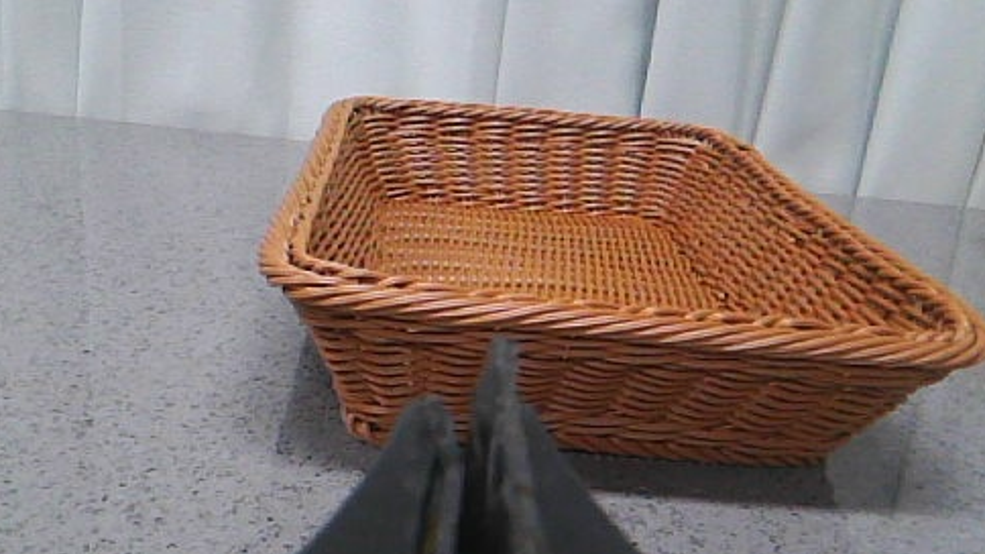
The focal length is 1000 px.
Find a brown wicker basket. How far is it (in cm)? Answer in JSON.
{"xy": [640, 343], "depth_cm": 30.0}
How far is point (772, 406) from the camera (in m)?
0.330
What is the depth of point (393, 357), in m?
0.311
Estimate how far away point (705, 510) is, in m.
0.328
